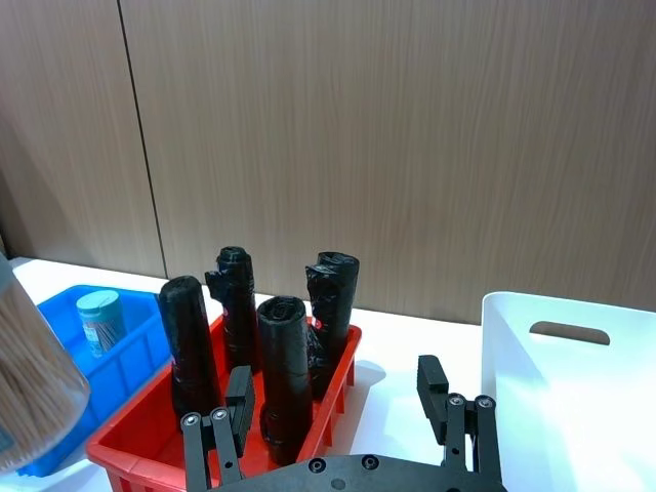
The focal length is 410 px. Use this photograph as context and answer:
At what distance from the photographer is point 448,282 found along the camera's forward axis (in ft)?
1.951

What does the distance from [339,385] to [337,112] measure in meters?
0.360

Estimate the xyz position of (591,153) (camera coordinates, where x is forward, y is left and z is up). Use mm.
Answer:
(476, -316, 111)

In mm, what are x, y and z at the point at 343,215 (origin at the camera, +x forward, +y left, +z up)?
(608, -26, 47)

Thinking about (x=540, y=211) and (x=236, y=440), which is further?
(x=540, y=211)

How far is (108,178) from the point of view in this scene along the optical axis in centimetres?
72.0

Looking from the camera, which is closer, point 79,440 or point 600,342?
point 79,440

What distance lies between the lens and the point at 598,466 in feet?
1.244

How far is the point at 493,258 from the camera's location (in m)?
0.561

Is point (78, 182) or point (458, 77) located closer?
point (458, 77)

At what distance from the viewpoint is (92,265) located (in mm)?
812

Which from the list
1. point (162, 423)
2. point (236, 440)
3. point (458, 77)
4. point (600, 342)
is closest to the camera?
point (236, 440)

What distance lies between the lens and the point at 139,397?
0.368m

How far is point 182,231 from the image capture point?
712 millimetres

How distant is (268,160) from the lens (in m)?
0.613

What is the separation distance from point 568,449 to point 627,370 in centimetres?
11.2

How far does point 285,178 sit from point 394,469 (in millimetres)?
542

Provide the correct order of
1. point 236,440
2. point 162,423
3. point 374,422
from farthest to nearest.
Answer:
point 374,422, point 162,423, point 236,440

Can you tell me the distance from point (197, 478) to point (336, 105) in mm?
508

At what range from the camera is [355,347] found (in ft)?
1.455

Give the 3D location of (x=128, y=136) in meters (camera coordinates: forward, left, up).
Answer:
(0.674, 0.332, 0.185)

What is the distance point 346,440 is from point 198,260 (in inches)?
17.19

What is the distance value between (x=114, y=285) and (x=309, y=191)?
0.422m
